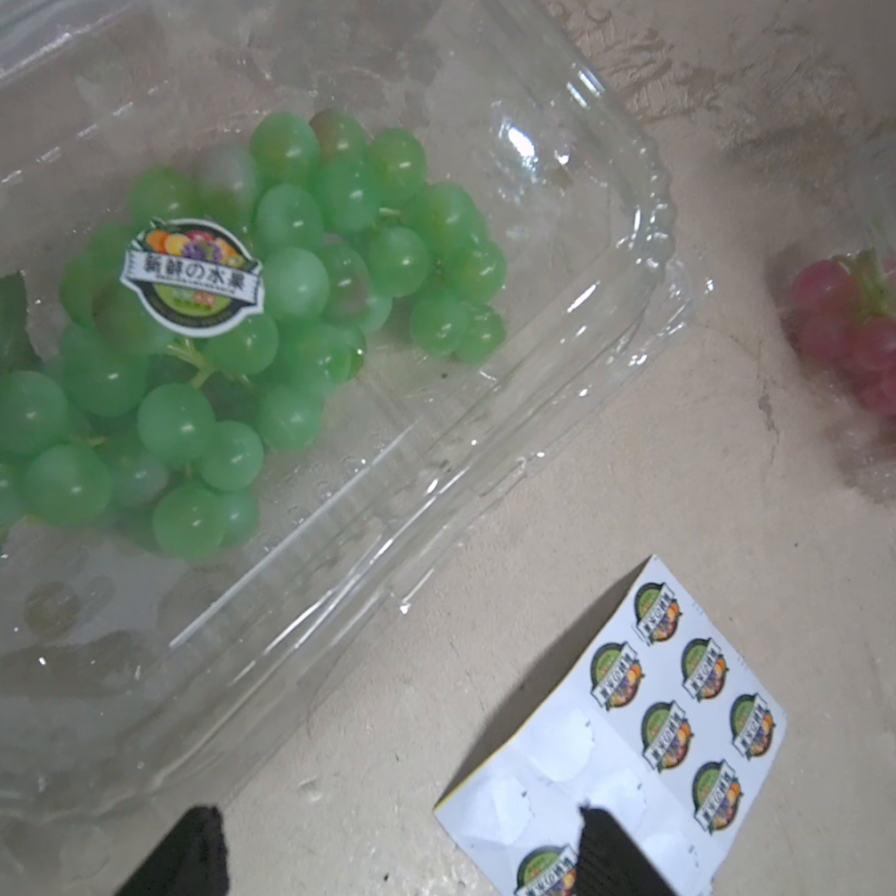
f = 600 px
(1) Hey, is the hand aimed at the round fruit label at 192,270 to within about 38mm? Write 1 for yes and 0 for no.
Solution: 0
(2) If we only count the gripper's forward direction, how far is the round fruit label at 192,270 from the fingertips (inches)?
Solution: 2.1
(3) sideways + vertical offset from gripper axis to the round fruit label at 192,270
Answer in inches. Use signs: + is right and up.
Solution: [-1.5, 2.9]
